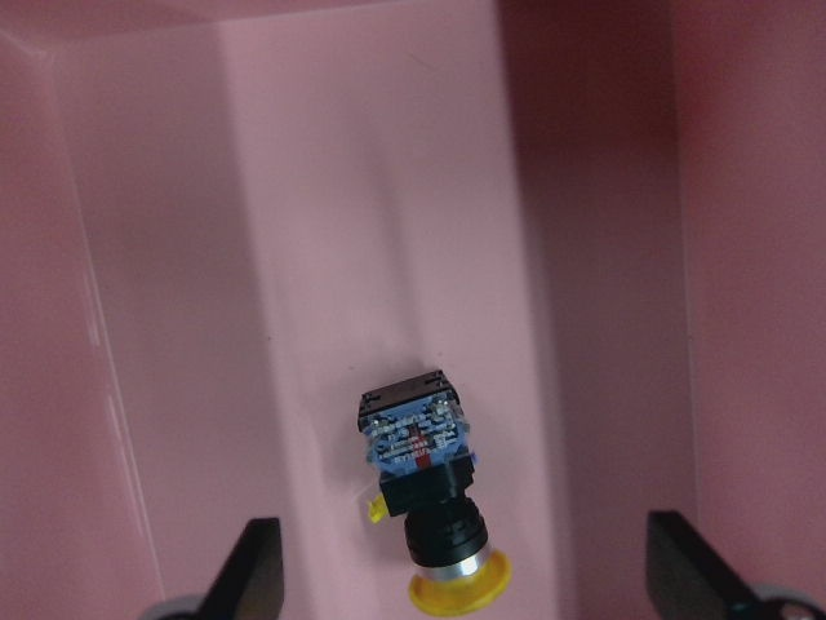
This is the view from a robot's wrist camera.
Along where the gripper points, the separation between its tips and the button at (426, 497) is 4 centimeters.
